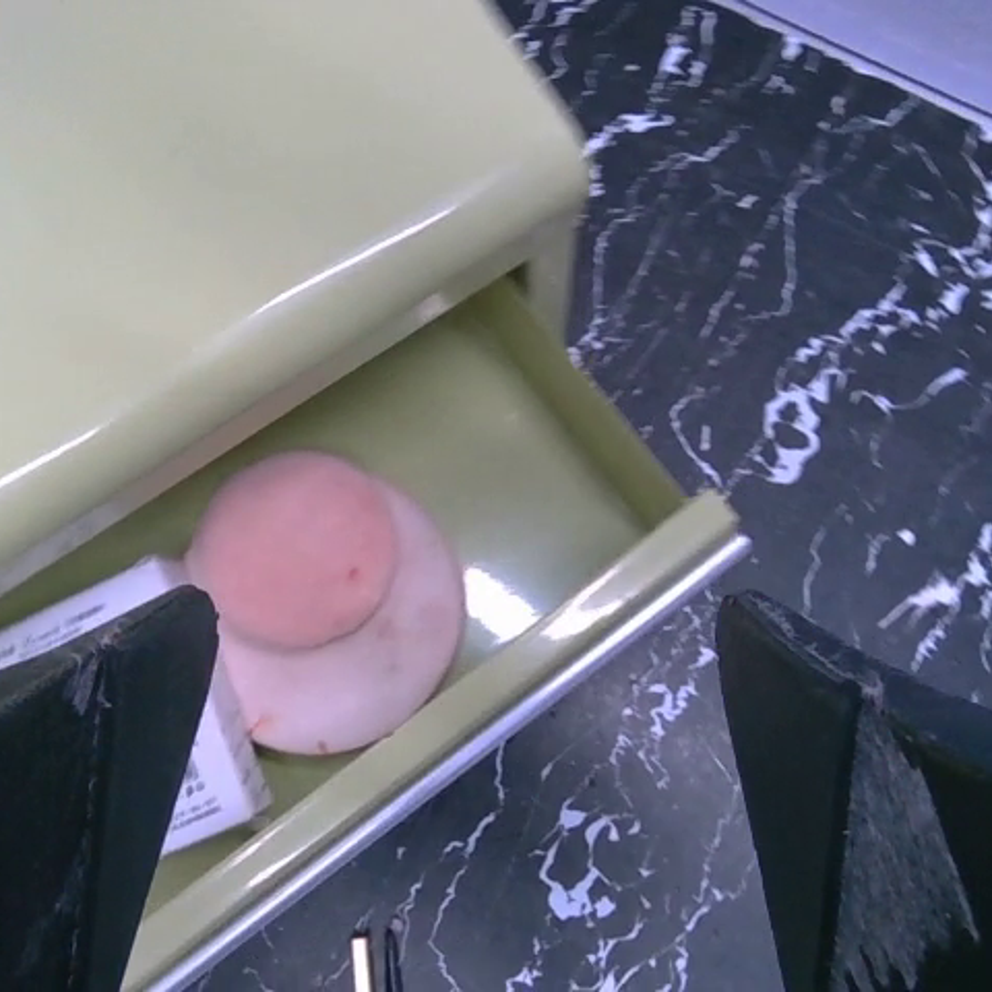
Relative to the smaller pinkish-tan disc at (x=290, y=559), which way is the drawer at (x=466, y=414) in the photo: right or left?
A) left
B) right
Answer:
B)
Will moving the gripper forward by 1 inch undershoot the smaller pinkish-tan disc at (x=290, y=559) at the fingertips?
A) Yes
B) No
Answer:
A)
